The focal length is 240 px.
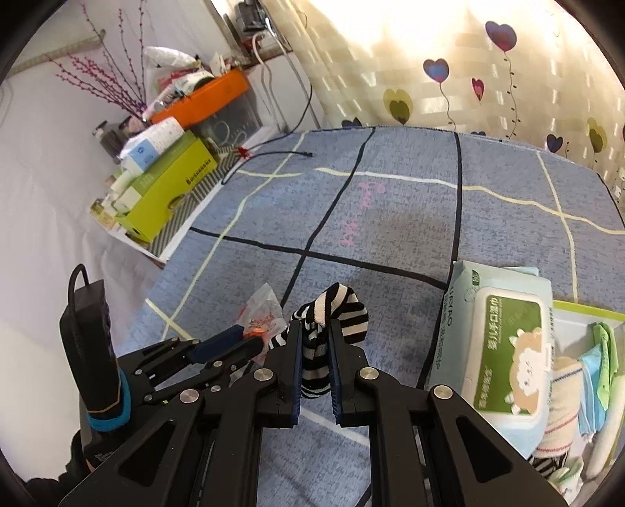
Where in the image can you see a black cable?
[308,154]

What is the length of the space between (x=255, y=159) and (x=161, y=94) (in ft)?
1.208

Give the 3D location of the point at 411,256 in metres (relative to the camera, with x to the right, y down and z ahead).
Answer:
(0.105, -0.009, 0.238)

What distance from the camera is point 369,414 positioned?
6.1cm

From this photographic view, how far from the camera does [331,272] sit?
0.262m

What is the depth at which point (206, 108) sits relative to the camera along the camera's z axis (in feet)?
1.469

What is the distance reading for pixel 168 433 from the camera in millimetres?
46

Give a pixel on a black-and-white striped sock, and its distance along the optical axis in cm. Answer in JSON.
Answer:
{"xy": [344, 307], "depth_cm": 12.2}

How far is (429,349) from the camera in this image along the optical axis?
0.599 feet

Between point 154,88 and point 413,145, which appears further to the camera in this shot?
point 154,88

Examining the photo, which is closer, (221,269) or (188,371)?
(188,371)

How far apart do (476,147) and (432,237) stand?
220mm

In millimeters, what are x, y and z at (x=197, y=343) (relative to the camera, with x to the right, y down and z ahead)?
(-103, 71, 192)

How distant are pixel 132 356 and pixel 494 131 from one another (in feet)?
2.182

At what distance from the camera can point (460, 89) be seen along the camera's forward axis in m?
0.281

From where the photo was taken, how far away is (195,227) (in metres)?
0.413

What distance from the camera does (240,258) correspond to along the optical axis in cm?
32.5

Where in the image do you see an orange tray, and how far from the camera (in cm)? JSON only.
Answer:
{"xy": [203, 97], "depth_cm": 42.3}

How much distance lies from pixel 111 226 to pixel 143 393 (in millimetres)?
1011

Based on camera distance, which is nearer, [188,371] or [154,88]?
[188,371]
